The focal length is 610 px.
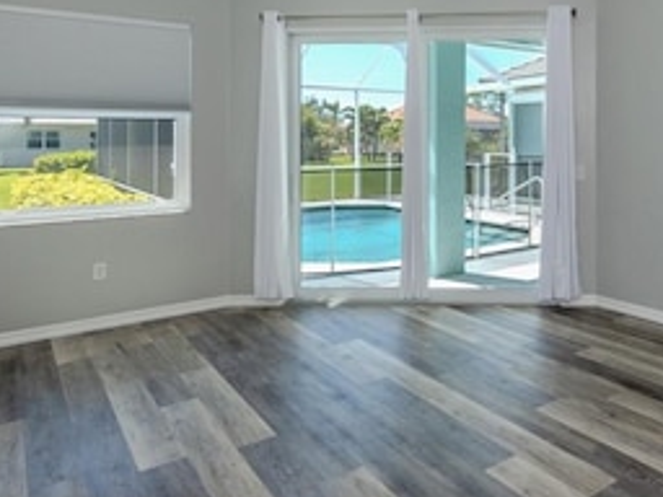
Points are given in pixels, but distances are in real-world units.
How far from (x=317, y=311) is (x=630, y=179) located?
2.50 m

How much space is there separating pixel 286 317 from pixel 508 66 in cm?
259

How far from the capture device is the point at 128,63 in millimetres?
4686

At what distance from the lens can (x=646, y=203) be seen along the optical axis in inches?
155

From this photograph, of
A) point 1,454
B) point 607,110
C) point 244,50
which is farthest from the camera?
point 244,50

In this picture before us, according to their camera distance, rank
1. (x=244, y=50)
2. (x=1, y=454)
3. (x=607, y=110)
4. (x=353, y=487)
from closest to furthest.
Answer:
1. (x=353, y=487)
2. (x=1, y=454)
3. (x=607, y=110)
4. (x=244, y=50)

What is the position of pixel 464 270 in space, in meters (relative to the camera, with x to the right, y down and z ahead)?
(1.21, 0.16, 5.28)

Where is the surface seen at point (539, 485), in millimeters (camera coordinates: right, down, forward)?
(818, 880, 2359)

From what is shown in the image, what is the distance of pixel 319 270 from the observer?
212 inches

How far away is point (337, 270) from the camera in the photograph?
541cm

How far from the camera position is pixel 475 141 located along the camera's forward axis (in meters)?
4.97

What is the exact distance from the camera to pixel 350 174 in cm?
513

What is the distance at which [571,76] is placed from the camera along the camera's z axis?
4.15 metres

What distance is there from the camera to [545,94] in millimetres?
4298

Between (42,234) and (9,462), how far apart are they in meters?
1.94

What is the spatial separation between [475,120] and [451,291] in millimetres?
1413

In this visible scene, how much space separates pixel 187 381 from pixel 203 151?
1903 millimetres

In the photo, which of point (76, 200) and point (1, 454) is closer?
point (1, 454)

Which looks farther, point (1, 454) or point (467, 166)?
point (467, 166)

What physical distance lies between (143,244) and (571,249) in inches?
122

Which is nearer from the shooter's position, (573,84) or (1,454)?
(1,454)

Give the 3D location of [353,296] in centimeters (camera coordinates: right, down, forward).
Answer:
(25, 34, 510)

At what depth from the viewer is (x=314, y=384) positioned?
11.5 feet
